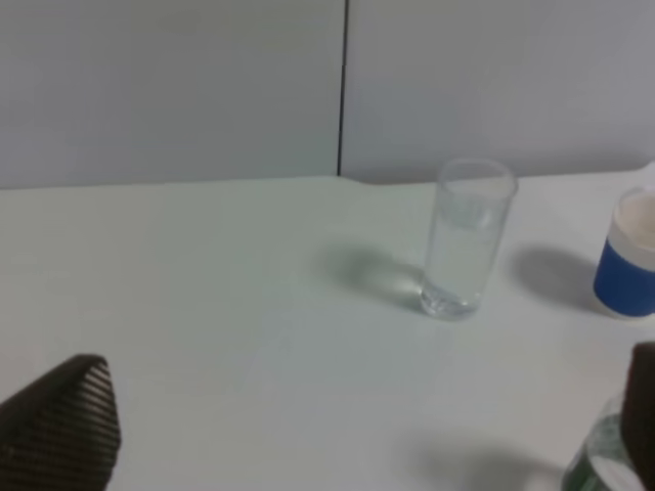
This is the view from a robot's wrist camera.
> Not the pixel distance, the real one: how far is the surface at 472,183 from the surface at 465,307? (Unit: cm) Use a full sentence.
Measured point to point, the surface at 472,183 and the surface at 465,307 are 10.8 cm apart.
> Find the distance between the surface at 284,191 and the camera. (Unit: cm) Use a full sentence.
The camera sees the surface at 284,191 at a depth of 68.8 cm.
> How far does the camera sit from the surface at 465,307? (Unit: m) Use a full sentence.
Measured from the camera, the surface at 465,307 is 0.527 m away.
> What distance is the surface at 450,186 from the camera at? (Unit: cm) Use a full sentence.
The z-distance from the camera to the surface at 450,186 is 49.0 cm.
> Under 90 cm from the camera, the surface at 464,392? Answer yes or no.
yes
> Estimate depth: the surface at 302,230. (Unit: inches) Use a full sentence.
In this image, the depth of the surface at 302,230 is roughly 25.0 in.
